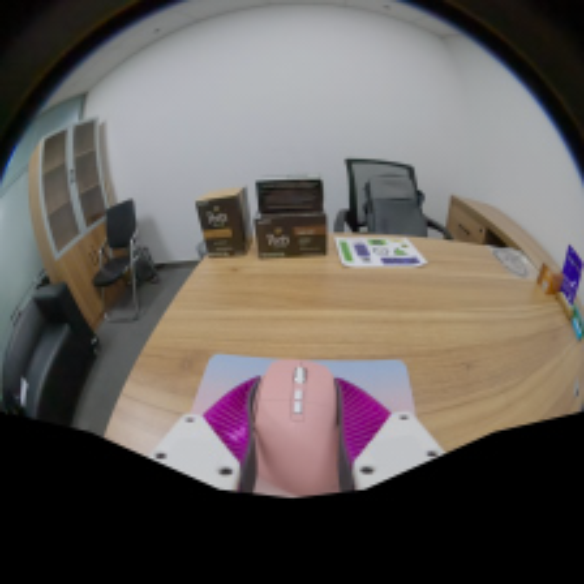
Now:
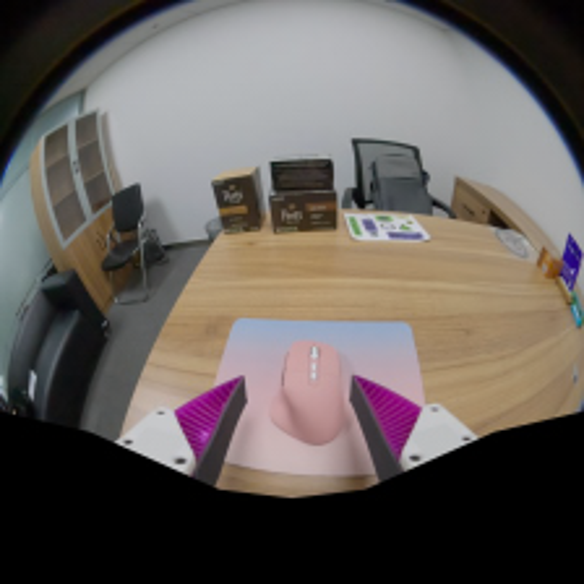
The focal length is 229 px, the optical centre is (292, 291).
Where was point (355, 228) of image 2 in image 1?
[346, 253]
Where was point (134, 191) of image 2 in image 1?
[127, 207]
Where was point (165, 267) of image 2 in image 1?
[156, 286]
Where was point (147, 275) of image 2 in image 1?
[137, 294]
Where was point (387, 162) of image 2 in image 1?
[381, 183]
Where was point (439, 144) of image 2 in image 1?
[434, 163]
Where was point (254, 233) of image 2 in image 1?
[238, 258]
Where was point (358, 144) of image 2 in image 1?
[352, 164]
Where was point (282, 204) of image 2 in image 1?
[268, 228]
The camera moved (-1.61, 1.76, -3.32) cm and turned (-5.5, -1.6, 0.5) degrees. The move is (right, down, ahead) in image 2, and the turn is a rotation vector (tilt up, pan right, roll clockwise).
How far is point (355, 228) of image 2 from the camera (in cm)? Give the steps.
In image 1: (346, 253)
Lens distortion: small
With the camera's turn undone = (346, 253) rotated by (5.5, 1.6, -0.5) degrees = (354, 229)
Disparity in x = 354 - 355 = -1 px, too small to triangulate
Depth: about 51.6 cm
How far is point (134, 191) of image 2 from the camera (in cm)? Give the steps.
In image 1: (127, 207)
Lens distortion: too large to triangulate
Depth: about 138.4 cm
